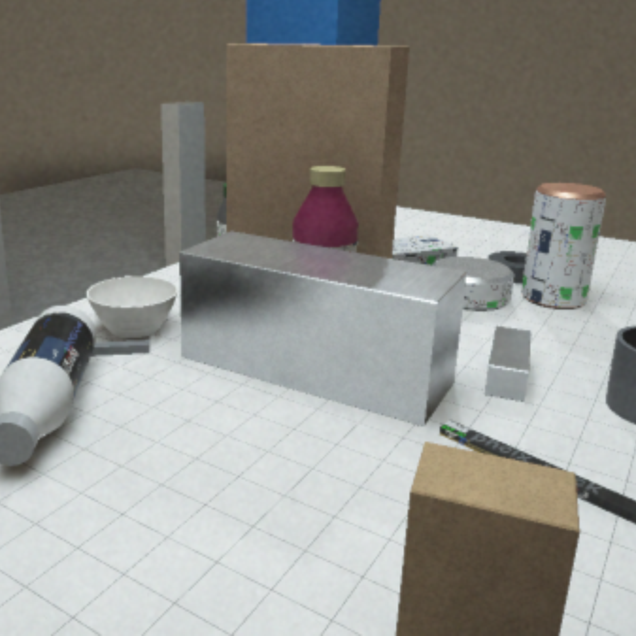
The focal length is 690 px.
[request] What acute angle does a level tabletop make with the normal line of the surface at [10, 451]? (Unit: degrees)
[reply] 0°.
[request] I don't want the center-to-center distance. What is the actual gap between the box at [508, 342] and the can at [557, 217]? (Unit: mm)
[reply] 134 millimetres.
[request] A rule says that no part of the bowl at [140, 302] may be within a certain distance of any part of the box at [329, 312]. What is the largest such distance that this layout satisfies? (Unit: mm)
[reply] 34 millimetres.
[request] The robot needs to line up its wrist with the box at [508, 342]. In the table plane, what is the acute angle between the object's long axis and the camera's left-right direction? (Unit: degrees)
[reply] 73°.
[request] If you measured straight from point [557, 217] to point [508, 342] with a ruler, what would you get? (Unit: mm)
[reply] 186 millimetres.
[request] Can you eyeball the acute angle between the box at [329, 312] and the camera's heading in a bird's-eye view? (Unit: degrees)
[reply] 65°.
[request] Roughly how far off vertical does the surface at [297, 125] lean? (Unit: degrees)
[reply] 0°.
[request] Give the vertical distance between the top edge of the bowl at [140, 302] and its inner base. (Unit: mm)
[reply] 34 millimetres.
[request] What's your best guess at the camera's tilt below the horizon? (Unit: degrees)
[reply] 22°.
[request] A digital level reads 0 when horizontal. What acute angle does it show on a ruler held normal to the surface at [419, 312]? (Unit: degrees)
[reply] 0°.
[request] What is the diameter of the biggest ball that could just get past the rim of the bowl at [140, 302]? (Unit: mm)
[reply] 80 millimetres.
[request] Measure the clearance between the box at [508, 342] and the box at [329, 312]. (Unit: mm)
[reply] 24 millimetres.
